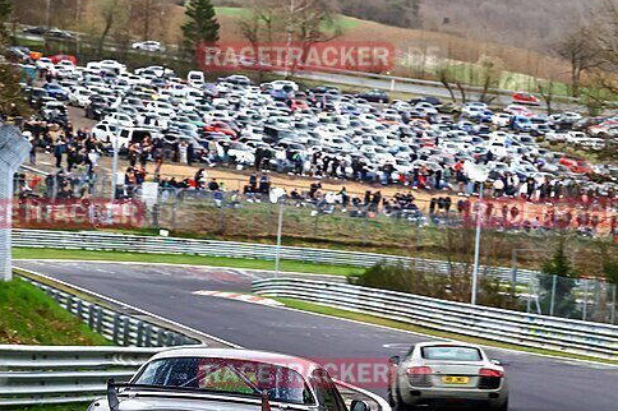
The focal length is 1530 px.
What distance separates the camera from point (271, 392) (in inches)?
414

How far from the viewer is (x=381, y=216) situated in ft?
237

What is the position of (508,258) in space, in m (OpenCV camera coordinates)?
(7.59, 2.01, 57.99)

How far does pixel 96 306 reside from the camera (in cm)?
3194

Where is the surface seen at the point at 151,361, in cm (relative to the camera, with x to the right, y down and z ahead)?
(-112, 111, 1082)

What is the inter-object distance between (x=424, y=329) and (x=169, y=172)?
103 ft

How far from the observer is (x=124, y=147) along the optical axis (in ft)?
257

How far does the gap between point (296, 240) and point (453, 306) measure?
1114 inches

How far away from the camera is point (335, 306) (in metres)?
53.2

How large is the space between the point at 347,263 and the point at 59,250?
44.4 ft

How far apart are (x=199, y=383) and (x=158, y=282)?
157 ft

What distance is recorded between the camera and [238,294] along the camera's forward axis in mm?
56495

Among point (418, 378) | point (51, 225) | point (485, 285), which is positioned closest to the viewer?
point (418, 378)

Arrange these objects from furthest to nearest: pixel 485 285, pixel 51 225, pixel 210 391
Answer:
pixel 51 225 → pixel 485 285 → pixel 210 391

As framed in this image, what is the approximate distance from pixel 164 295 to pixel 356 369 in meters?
20.1

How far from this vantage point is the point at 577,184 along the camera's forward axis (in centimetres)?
4408

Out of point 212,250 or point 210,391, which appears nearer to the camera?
point 210,391

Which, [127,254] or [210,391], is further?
[127,254]

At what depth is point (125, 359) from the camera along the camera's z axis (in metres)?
21.0

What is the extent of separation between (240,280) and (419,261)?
12.6 metres

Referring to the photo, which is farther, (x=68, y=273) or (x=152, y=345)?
(x=68, y=273)

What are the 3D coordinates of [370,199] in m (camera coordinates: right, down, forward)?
(3.06, -0.28, 75.69)

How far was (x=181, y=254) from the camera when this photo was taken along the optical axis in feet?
232
